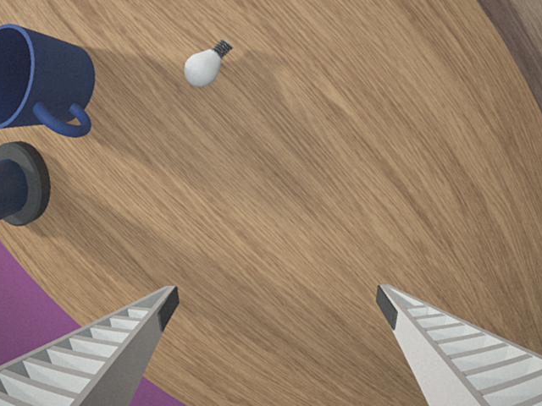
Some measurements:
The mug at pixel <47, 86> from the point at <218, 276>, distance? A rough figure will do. It comes to 23 centimeters.
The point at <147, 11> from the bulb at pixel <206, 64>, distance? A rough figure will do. It comes to 9 centimeters.
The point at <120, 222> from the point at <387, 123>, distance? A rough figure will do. It comes to 27 centimeters.
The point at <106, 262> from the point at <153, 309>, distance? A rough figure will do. It comes to 26 centimeters.
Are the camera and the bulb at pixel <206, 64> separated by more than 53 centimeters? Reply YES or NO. NO
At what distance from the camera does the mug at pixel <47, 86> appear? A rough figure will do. Depth: 19 centimeters.
